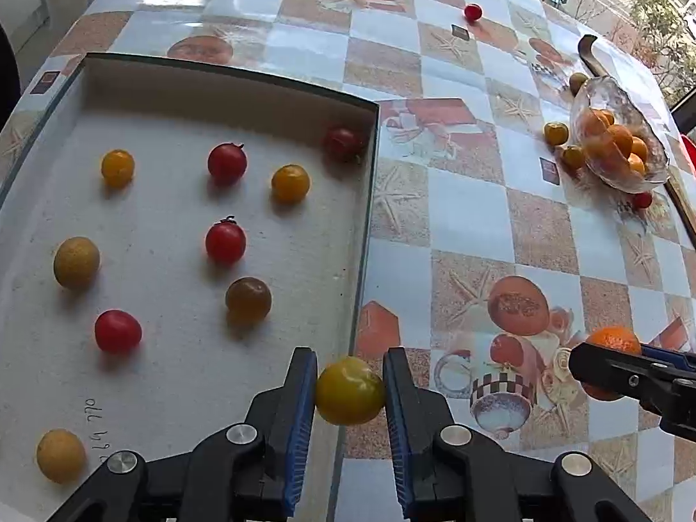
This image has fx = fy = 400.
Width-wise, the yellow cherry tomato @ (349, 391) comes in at 2.2 centimeters.
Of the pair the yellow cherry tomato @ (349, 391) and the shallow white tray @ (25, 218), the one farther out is the shallow white tray.
